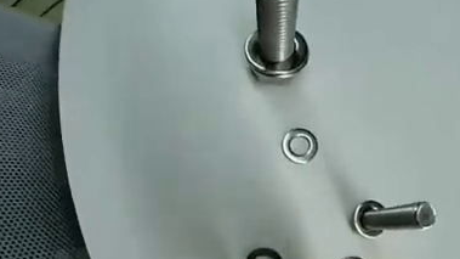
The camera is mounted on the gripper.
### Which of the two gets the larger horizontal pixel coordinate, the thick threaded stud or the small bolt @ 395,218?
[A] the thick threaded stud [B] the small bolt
B

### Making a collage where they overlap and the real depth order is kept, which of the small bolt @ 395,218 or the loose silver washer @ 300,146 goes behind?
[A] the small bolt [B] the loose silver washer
B

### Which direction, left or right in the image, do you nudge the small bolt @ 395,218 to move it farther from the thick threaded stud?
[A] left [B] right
B

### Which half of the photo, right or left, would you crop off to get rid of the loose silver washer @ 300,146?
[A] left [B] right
B

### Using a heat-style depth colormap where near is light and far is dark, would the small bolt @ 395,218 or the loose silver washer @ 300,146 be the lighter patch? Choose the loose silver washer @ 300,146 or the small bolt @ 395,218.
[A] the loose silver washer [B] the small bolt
B

